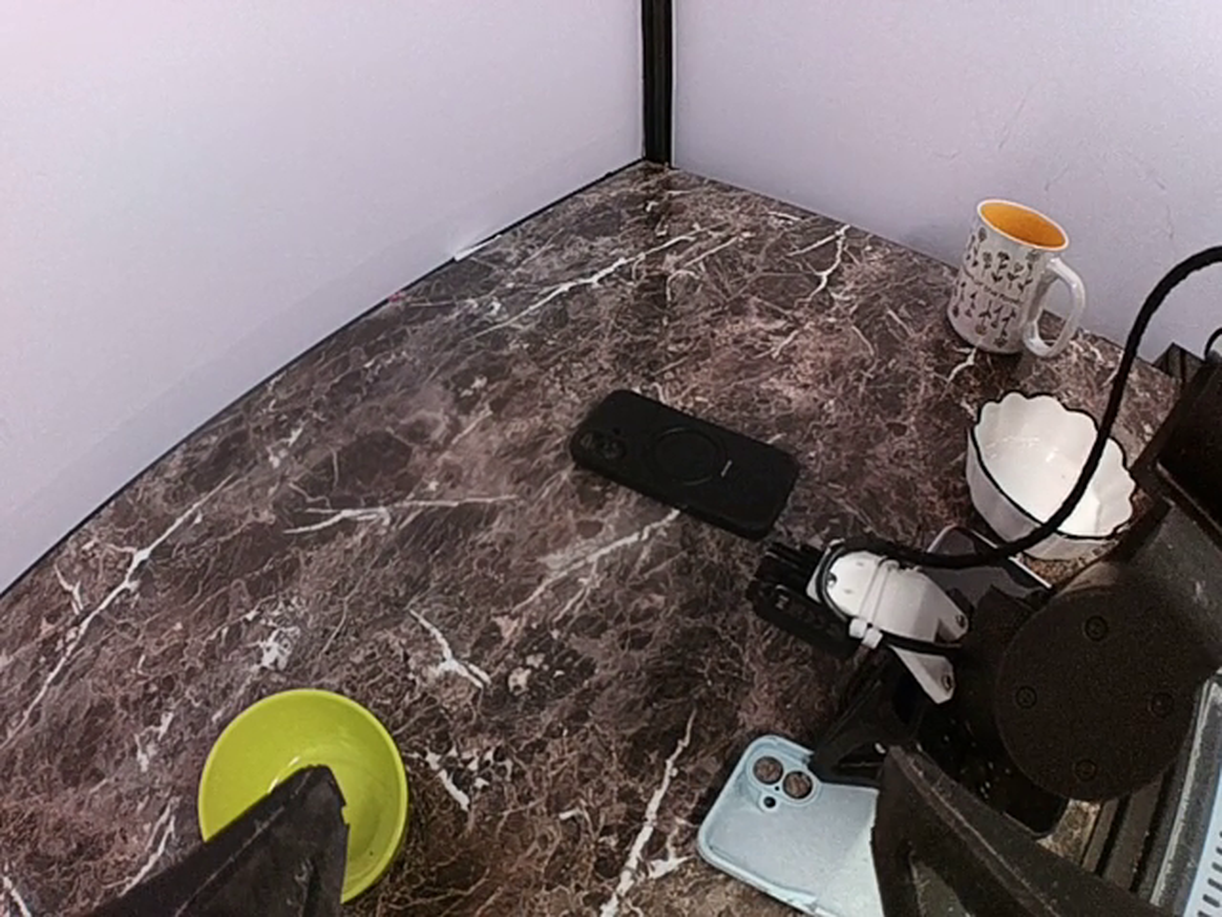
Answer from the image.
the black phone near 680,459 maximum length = 15.3 centimeters.
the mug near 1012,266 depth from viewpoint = 45.3 centimeters.
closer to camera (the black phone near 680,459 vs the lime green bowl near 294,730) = The lime green bowl.
